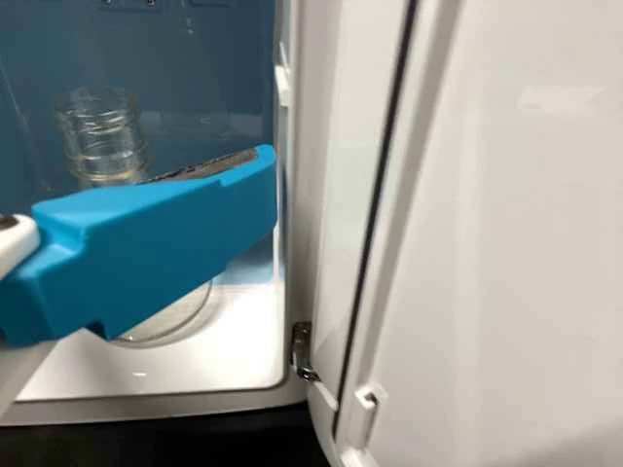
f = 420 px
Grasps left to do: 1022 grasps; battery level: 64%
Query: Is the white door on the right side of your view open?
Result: Yes, the white door is open.
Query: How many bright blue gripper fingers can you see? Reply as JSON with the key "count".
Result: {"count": 1}
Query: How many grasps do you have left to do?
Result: 1022 grasps
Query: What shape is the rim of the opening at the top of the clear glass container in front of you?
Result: Round
Query: Checking: how far is the flask located at <98, 136> from my camera right now? I need it in centimeters. No need to be exact.
Result: 19
